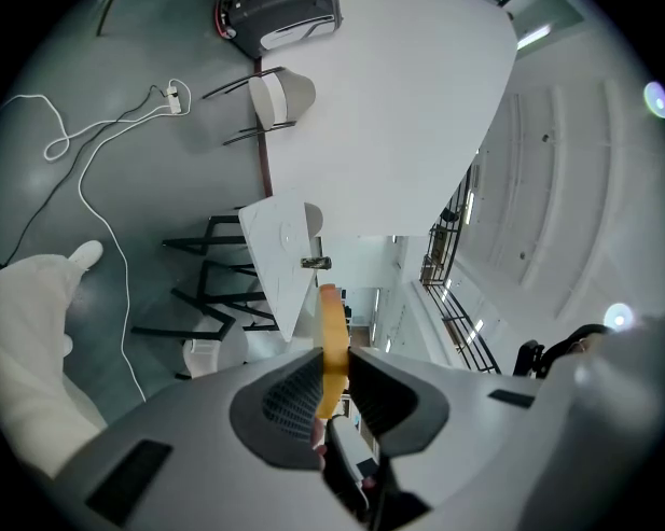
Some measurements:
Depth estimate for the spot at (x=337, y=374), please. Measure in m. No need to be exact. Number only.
0.10
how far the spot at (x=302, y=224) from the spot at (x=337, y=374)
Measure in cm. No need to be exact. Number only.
106
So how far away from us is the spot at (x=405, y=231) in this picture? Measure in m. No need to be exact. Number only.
2.00
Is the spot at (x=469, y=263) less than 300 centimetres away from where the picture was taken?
No
